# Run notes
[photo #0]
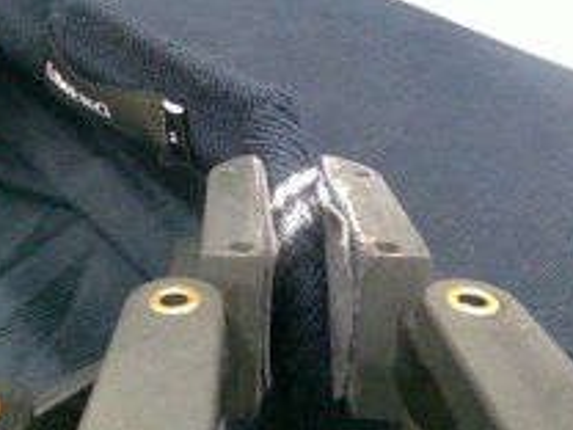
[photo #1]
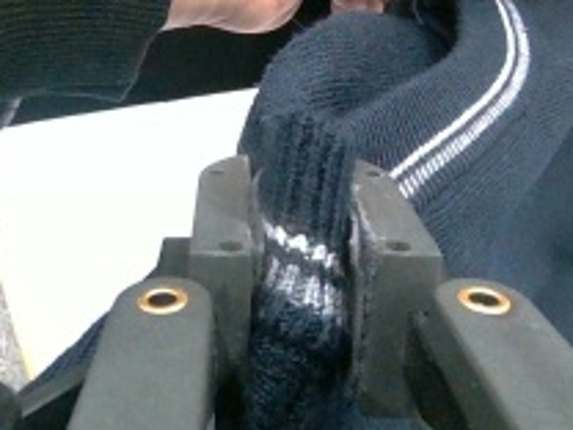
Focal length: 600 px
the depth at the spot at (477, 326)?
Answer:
3 inches
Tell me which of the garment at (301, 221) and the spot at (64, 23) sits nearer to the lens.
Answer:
the garment at (301, 221)
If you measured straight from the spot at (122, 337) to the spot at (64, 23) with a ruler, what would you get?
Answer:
4 inches
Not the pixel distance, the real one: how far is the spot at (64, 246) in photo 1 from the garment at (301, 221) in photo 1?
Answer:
9 inches
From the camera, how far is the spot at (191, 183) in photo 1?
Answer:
13 inches
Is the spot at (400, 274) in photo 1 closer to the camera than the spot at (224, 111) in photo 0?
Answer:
yes
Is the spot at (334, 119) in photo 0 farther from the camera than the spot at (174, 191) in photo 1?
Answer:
no
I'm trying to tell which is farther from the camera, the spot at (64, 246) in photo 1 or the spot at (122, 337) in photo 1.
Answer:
the spot at (64, 246) in photo 1
